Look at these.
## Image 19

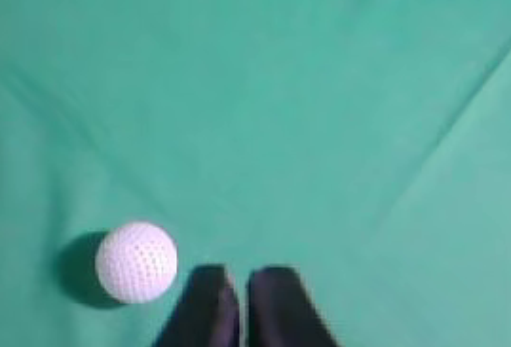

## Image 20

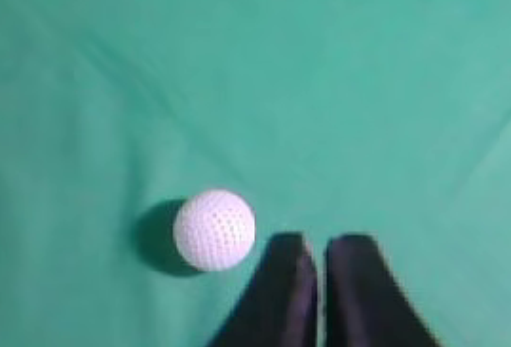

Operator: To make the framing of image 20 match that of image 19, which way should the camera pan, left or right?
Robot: right
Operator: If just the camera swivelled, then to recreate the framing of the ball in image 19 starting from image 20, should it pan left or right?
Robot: right
